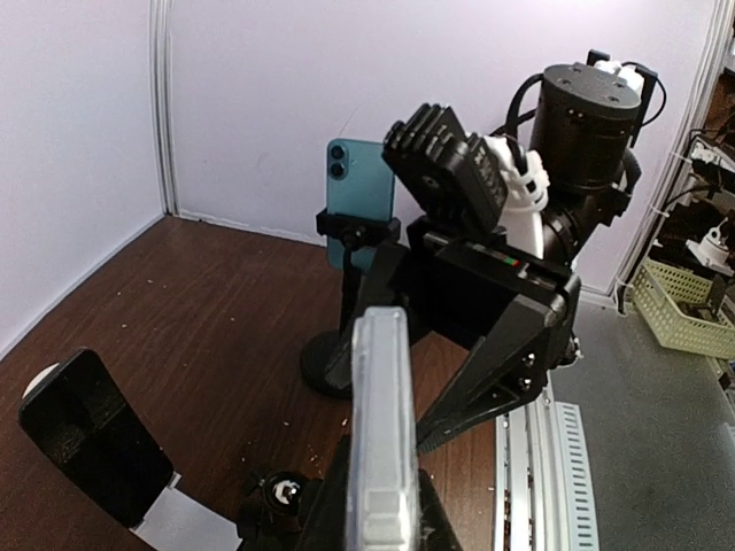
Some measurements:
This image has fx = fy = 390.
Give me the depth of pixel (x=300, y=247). 72.4 centimeters
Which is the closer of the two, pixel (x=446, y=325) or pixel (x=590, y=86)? Pixel (x=590, y=86)
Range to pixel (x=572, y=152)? 17.7 centimeters
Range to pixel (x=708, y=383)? 53.1 centimeters
